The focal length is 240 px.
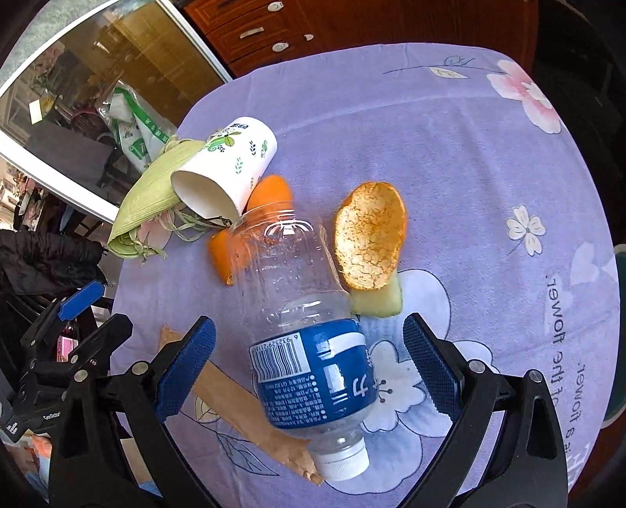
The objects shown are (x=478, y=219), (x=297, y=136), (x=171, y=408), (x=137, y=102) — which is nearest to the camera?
(x=171, y=408)

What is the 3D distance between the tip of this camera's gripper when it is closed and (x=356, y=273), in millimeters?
38

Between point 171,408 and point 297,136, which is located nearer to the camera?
point 171,408

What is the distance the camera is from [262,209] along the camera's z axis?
0.489 ft

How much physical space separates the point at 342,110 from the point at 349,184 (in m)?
0.10

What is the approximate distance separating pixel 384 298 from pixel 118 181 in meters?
1.83

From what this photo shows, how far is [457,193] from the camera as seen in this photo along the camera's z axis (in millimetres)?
152

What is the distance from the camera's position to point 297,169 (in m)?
0.21

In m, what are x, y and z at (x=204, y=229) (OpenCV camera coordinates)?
(-0.105, -0.021, 0.223)

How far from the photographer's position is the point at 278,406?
9.1 cm

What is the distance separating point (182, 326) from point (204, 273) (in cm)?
5.8

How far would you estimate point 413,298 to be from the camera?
0.466ft

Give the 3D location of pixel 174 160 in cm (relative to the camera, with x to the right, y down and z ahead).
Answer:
(-12.6, -8.5, 18.7)

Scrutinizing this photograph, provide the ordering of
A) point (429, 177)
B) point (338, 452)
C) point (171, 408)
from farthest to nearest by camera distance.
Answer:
point (429, 177) > point (338, 452) > point (171, 408)

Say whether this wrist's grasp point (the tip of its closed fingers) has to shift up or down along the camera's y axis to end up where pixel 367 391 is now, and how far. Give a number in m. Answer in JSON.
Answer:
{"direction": "down", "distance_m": 0.028}

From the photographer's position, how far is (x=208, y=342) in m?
0.10

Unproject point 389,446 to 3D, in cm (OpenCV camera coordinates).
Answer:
(5.2, 12.7, 11.2)

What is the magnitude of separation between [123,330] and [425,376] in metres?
0.17

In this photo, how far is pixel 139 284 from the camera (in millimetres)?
249

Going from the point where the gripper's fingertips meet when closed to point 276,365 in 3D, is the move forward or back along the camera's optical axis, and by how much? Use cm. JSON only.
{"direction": "back", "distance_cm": 3.4}

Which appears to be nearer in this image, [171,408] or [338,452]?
[171,408]

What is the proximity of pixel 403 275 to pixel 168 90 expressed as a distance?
1043 mm

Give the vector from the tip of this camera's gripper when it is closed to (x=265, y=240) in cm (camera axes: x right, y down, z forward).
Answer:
(-2.7, -4.2, 0.9)

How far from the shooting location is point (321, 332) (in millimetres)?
98

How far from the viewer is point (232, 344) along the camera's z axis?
176 millimetres

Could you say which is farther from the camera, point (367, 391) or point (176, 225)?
point (176, 225)

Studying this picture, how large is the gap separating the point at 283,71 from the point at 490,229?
1.151 ft
